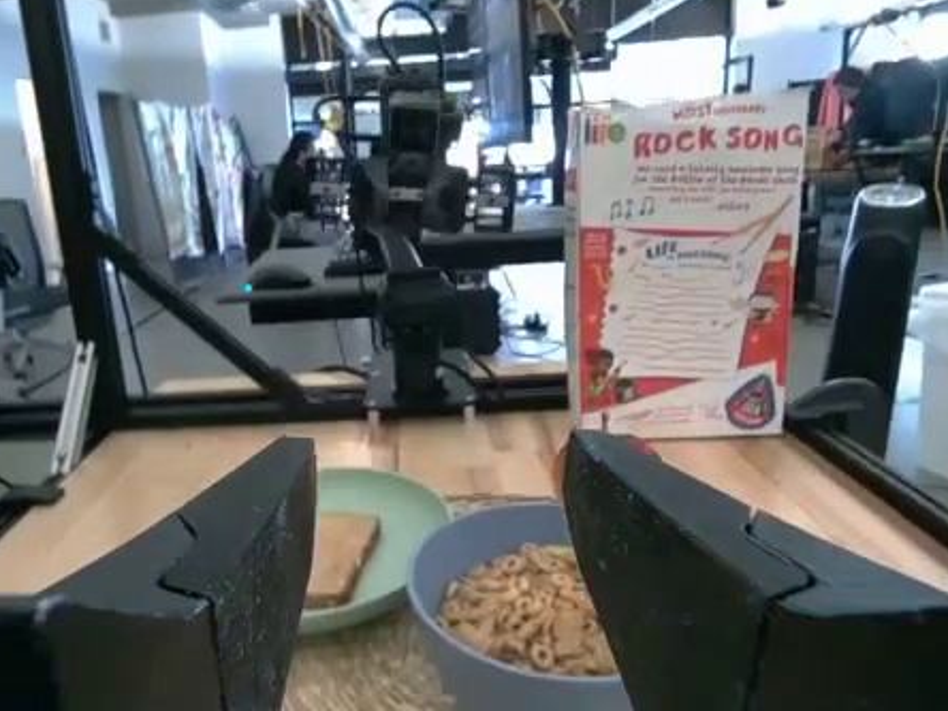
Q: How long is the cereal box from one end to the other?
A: close to 31.3 cm
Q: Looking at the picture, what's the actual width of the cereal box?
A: 20.3 cm
